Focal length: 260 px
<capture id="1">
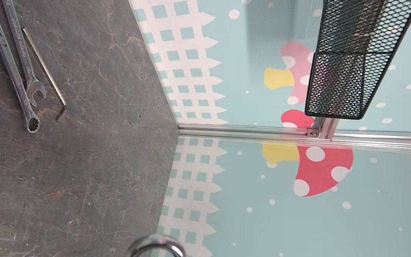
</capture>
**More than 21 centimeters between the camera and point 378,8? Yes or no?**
yes

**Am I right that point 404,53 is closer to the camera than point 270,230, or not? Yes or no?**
yes

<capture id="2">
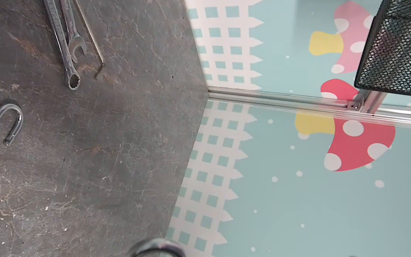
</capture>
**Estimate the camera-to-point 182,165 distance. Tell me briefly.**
75.7 centimeters from the camera.

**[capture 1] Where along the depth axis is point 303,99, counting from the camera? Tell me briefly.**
75.8 centimeters, roughly.

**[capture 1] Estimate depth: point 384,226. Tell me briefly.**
Point 384,226 sits about 71.1 centimeters away.

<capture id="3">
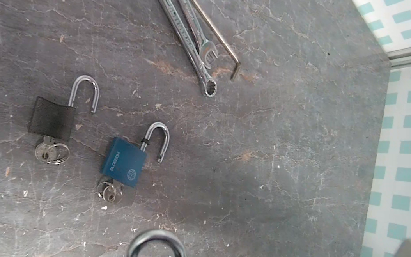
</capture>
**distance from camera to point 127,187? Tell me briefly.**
Depth: 25.0 centimeters.

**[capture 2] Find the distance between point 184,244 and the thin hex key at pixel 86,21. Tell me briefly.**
About 61.6 centimeters apart.

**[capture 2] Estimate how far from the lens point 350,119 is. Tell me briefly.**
Depth: 82.9 centimeters.

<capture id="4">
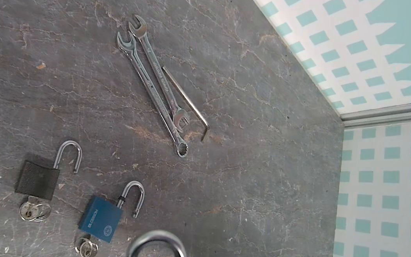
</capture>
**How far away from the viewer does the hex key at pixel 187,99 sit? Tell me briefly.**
37.4 centimeters from the camera.

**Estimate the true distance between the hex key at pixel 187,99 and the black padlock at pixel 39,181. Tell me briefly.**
Estimated: 22.1 centimeters.

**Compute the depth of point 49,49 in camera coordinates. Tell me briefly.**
That's 24.2 centimeters.

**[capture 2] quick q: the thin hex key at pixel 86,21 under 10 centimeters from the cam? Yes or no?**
no

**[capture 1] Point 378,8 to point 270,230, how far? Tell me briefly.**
It's about 50.6 centimeters.

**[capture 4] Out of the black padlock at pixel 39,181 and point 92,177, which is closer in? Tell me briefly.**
Looks like the black padlock at pixel 39,181.

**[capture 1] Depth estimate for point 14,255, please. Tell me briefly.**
Approximately 26.8 centimeters.

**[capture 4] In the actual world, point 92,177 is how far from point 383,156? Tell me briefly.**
It's about 75.3 centimeters.

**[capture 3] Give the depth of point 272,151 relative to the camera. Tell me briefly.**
Depth: 41.6 centimeters.

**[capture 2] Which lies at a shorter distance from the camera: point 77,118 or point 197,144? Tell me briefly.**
The nearer one is point 77,118.

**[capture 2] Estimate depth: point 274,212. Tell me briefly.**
Roughly 74.4 centimeters from the viewpoint.

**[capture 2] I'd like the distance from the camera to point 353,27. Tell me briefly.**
62.9 centimeters, roughly.

